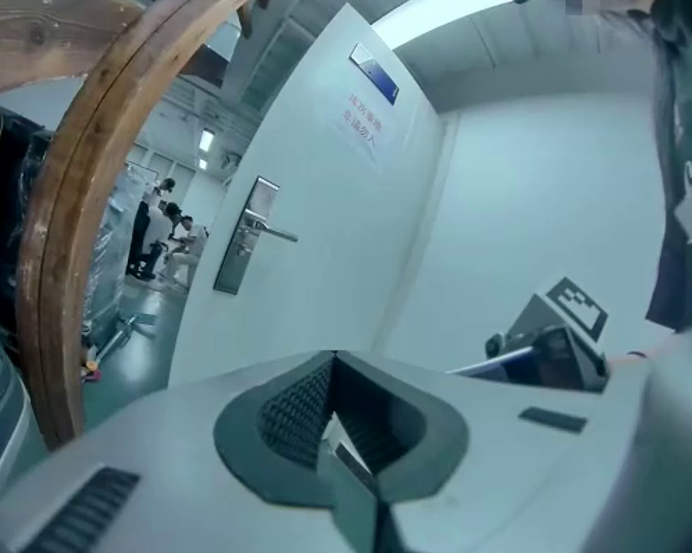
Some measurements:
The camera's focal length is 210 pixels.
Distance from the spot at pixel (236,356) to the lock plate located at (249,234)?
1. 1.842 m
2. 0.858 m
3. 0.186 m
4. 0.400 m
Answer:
4. 0.400 m
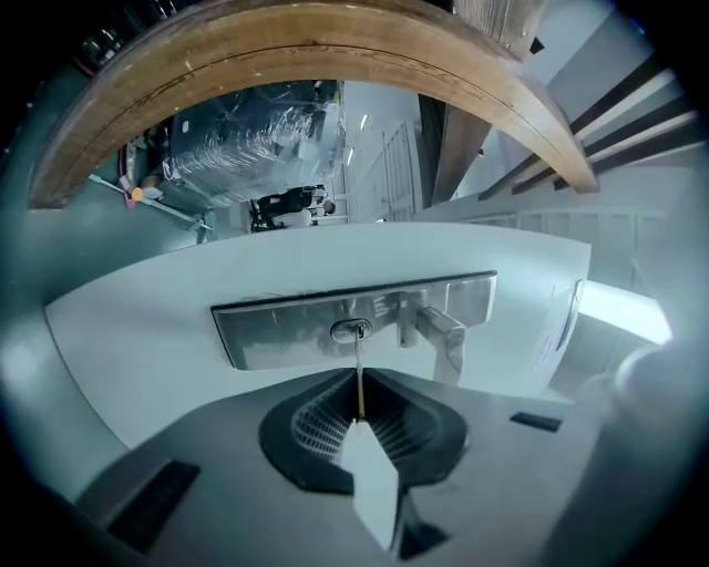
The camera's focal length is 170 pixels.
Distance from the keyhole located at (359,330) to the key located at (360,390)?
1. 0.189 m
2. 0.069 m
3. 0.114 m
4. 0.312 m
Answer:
2. 0.069 m
